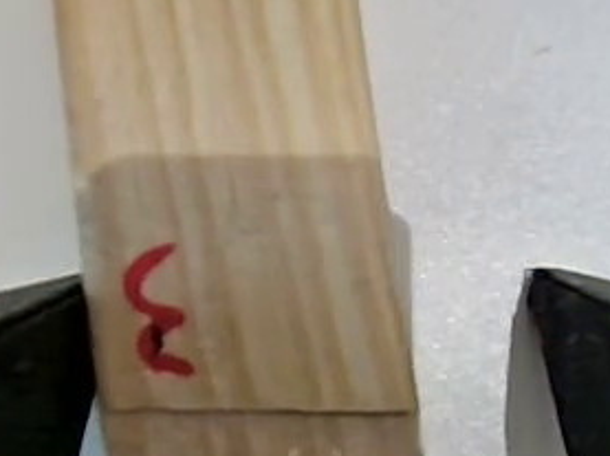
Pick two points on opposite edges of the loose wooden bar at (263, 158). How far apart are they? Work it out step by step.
True span ≈ 3.9 cm
Opposite edges: (75, 180), (377, 146)
Apparent span = √((377 - 75)² + (180 - 146)²) = 304 px
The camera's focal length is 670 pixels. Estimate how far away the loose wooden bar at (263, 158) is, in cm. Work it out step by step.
Depth = focal length · true span / apparent span = 670 · 3.9 / 304 = 8.6 cm
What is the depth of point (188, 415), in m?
0.082
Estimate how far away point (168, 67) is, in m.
0.085
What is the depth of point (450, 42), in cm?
10.7
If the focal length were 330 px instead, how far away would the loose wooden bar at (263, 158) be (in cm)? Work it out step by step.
Depth = focal length · true span / apparent span = 330 · 3.9 / 304 = 4.2 cm
